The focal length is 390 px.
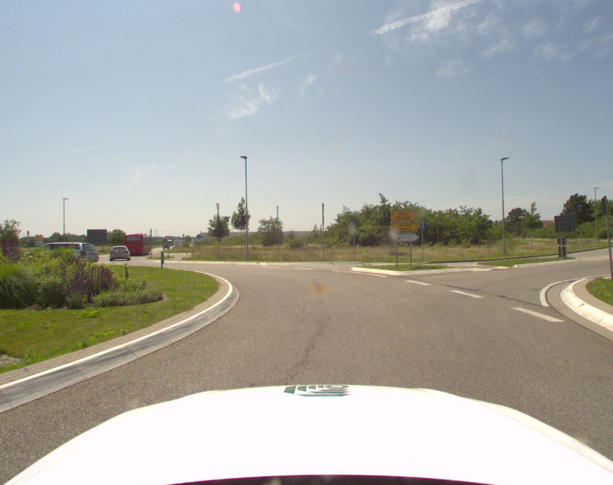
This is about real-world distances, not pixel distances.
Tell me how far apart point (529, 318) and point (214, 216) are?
39.5m

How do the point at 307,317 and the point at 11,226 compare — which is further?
the point at 11,226

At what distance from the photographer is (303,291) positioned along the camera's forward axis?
1166cm

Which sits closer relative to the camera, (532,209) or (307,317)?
(307,317)

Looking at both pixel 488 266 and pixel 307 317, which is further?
pixel 488 266

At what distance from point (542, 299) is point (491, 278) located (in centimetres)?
553

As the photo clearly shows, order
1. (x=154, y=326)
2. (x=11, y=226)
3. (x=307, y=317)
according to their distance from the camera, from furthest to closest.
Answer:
(x=11, y=226), (x=307, y=317), (x=154, y=326)

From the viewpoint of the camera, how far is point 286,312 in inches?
322

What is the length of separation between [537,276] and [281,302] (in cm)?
1205

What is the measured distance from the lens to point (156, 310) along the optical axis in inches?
296

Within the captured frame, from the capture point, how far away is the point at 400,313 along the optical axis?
8.14 metres

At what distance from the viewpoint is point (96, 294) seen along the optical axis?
26.9 ft

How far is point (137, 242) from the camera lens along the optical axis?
2138 inches

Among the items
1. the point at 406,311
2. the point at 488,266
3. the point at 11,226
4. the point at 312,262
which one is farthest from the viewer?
the point at 11,226

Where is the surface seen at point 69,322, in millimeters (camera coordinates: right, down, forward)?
(-4013, 1330, 6745)

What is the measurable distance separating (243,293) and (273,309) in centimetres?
291

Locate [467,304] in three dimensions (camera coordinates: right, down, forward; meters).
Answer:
(3.74, 1.42, 9.15)

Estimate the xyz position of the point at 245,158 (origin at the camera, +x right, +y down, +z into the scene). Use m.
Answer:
(-4.78, -6.54, 30.83)

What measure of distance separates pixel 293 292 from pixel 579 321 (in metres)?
6.78

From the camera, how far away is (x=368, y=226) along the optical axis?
67.1 metres

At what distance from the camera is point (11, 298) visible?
732 cm

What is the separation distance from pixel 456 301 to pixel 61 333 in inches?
323

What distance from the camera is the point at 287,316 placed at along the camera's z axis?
7.82 meters
